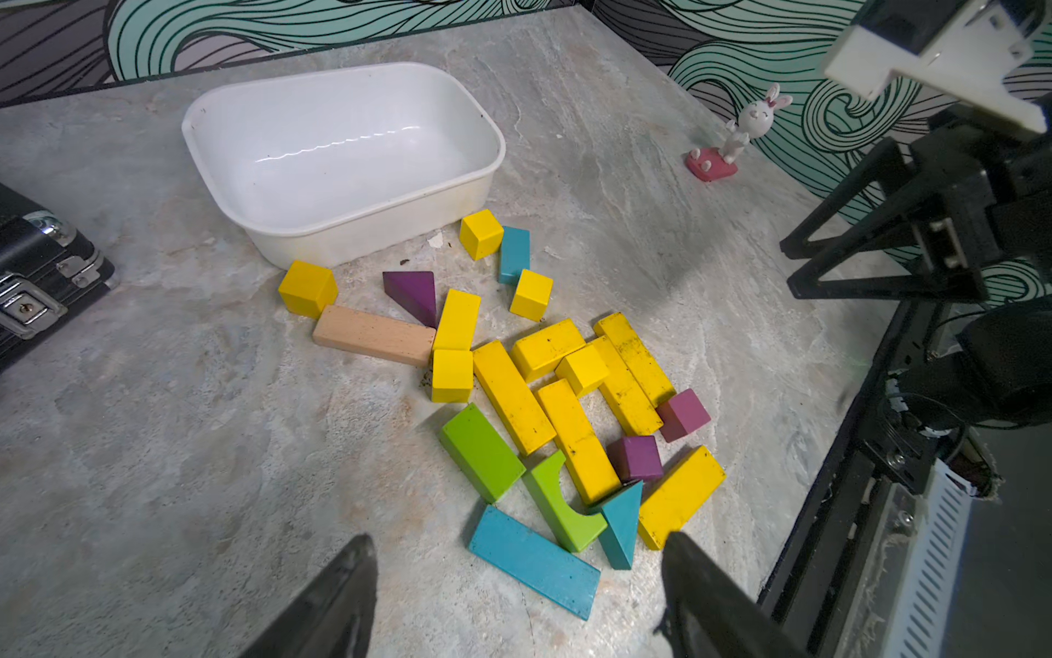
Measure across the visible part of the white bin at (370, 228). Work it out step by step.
Real size ≈ 17.6 cm
Opposite edges: (334, 70), (361, 257)
Size in the image = sqrt((361 - 334)^2 + (257 - 70)^2) = 189 px
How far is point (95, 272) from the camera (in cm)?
25.6
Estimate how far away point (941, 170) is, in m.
0.187
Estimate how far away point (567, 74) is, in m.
0.569
